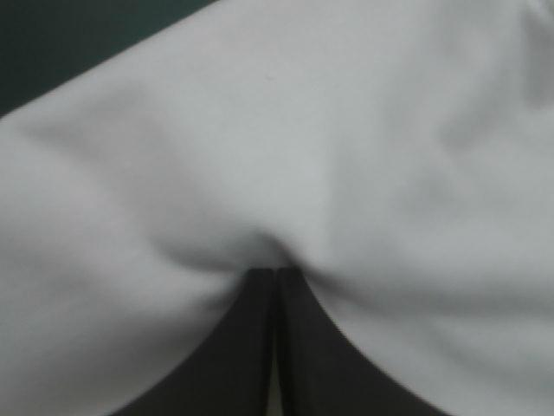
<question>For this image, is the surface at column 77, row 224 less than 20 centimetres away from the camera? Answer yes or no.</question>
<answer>Yes.</answer>
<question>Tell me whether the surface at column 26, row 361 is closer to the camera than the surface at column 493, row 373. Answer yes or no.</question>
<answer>Yes.</answer>
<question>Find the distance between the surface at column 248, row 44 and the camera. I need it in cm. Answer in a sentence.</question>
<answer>It's 12.3 centimetres away.</answer>
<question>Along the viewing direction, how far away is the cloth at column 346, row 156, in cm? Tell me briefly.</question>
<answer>Roughly 12.7 centimetres.</answer>
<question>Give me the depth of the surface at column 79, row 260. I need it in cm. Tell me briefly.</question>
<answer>About 10.9 centimetres from the camera.</answer>
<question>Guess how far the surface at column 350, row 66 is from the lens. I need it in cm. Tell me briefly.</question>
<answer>Estimated at 12.9 centimetres.</answer>
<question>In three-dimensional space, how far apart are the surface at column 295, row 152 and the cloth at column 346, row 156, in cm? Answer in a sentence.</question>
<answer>I get 1.6 centimetres.</answer>
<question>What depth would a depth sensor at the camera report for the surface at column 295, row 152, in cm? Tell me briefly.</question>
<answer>Roughly 12.4 centimetres.</answer>
